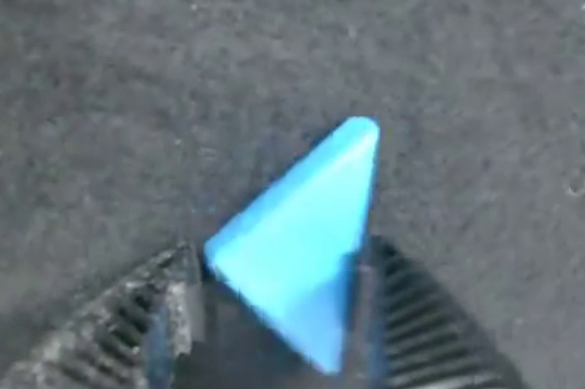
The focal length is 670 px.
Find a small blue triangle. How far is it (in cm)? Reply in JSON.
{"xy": [298, 232], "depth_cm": 11.7}
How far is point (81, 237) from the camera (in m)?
0.114
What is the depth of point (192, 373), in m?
0.129
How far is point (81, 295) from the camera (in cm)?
11.7
